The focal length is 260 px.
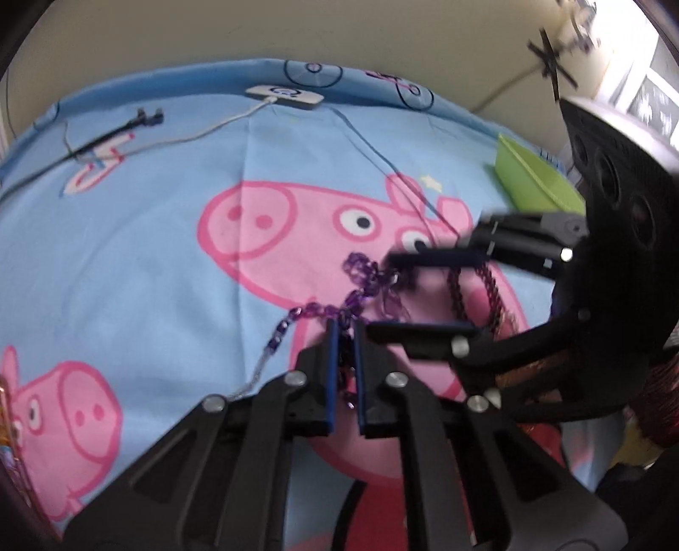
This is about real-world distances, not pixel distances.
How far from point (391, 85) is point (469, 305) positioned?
0.32 meters

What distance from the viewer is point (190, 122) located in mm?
204

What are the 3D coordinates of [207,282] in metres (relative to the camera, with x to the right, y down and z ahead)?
(-0.070, 0.007, 0.123)

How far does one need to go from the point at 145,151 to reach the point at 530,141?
0.73m

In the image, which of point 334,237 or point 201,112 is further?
point 201,112

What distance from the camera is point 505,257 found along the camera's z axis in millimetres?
126

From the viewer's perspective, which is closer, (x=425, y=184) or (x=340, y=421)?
(x=340, y=421)

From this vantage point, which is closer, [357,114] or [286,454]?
[286,454]

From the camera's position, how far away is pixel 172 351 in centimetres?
9.7

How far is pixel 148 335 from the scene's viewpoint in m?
0.10

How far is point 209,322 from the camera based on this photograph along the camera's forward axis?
4.38 inches

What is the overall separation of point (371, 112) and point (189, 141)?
23.1 cm

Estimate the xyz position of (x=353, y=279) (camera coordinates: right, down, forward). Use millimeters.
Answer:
(6, 6, 147)

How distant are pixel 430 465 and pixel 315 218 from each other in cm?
14.9

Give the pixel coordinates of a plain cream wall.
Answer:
(339, 30)

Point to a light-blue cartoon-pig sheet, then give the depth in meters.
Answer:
(169,221), 0.135 meters

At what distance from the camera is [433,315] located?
14.7 cm

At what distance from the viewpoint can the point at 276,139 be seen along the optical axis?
0.696 feet

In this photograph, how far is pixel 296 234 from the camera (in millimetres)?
156
